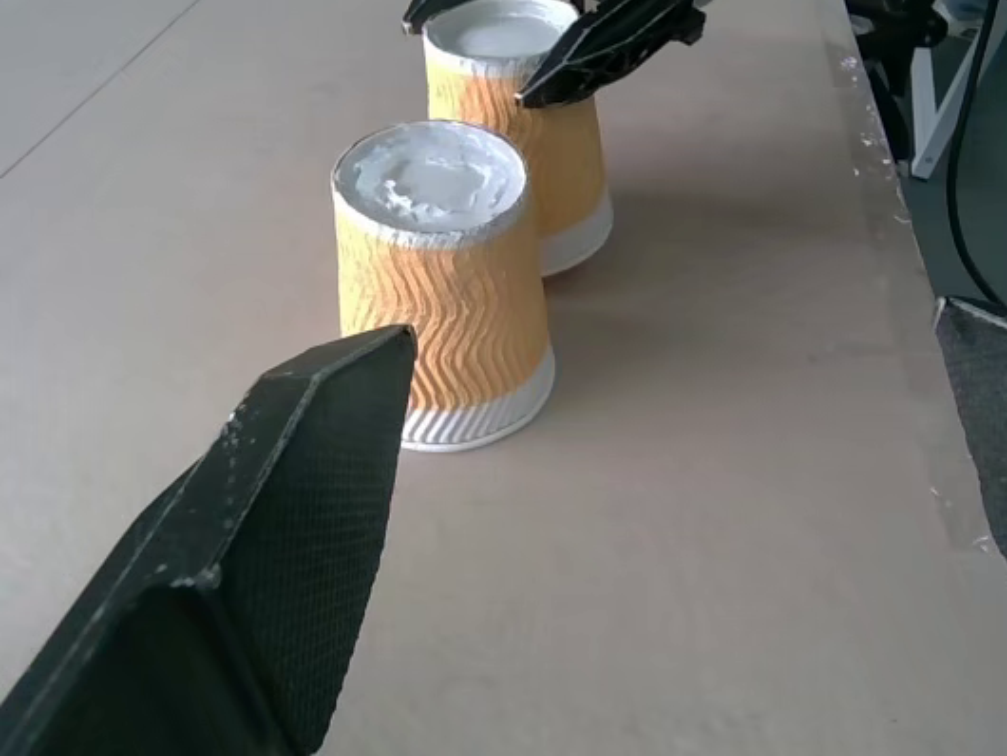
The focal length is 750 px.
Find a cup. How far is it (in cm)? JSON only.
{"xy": [432, 204], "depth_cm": 20.6}
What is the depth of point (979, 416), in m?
0.091
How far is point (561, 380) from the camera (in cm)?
26.1
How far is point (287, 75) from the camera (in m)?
0.381
